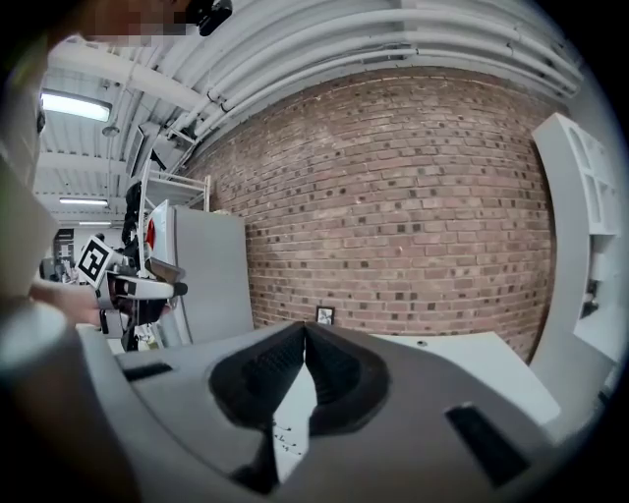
Prompt: the camera and the spot at 319,167 less than 37 centimetres apart?
(a) Yes (b) No
Response: b

Prompt: I want to know how far the spot at 262,286 is from the camera.
(a) 189.9 centimetres (b) 105.9 centimetres
Response: b

Prompt: Does the spot at 349,116 sit beyond the 40 centimetres mark from the camera?
(a) No (b) Yes
Response: b

Prompt: Verify: the spot at 200,252 has smaller depth from the camera than the spot at 268,184.
(a) No (b) Yes
Response: b

Prompt: Who is nearer to the camera, the spot at 387,323 or the spot at 438,286?
(a) the spot at 387,323 (b) the spot at 438,286
Response: b

Prompt: Estimate the true distance between the spot at 268,184 and the spot at 262,286.
(a) 53.1 centimetres (b) 74.4 centimetres (c) 37.9 centimetres
Response: b

